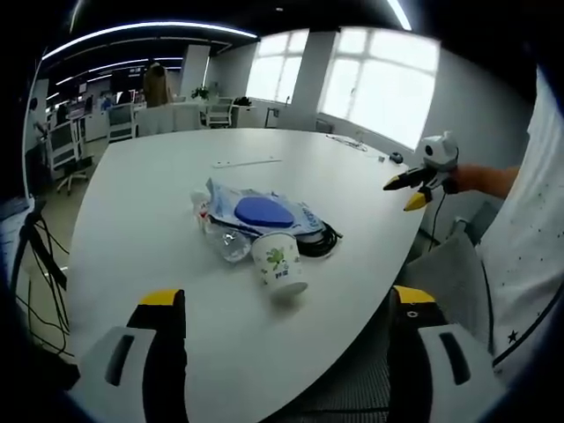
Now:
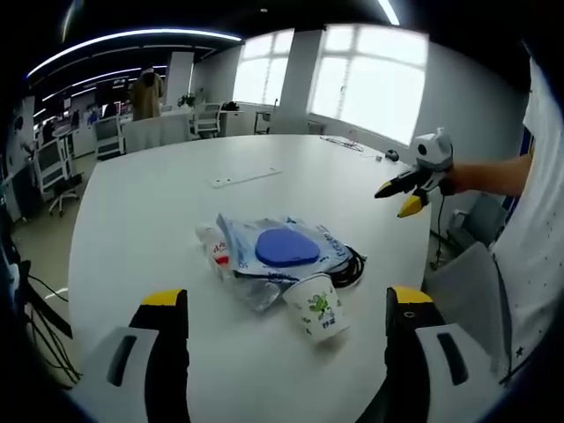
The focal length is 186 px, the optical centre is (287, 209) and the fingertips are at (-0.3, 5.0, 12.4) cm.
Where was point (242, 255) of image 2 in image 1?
[221, 209]
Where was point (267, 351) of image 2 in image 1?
[229, 298]
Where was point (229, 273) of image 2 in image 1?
[210, 226]
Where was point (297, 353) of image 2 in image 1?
[258, 307]
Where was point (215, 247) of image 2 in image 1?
[202, 204]
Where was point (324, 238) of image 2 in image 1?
[302, 211]
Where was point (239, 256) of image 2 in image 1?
[218, 208]
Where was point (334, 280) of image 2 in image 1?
[304, 248]
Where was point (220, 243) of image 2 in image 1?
[207, 202]
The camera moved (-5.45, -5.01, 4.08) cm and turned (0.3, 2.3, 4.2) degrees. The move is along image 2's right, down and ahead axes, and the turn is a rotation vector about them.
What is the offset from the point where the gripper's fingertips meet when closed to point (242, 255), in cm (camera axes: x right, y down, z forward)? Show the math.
Match in image 1: (221, 209)
Lens distortion: small
Corrected for the turn = (221, 209) rotated by (-0.3, -2.3, -4.2) degrees = (213, 215)
Parallax in y = 215 - 255 = -40 px
Pixels from centre = 215 - 209 = 6 px
Depth = (focal length * move down - pixels from centre * move ahead) / parallax = (186 * (-5.01) - 6 * 4.08) / (-40) = (-931.86 - 24.48) / (-40) = -956.34 / (-40) = 23.9 cm
Right of the camera ≈ -6.0 cm
Down from the camera ≈ 6.1 cm
From the fingertips = (right, down, depth) - fingertips = (-6.0, 6.1, 23.9) - (-0.3, 5.0, 12.4) = (-5.7, 1.1, 11.5) cm
Would closing now pinch that exact spot? no
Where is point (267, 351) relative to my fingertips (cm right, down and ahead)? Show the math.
Match in image 1: (229, 298)
Lens distortion: too large to triangulate
Estimated depth ≈ 18.6 cm
Right of the camera ≈ -2.5 cm
Down from the camera ≈ 18.0 cm
From the fingertips = (right, down, depth) - fingertips = (-2.5, 18.0, 18.6) - (-0.3, 5.0, 12.4) = (-2.2, 13.0, 6.2) cm
Would closing now pinch that exact spot? no
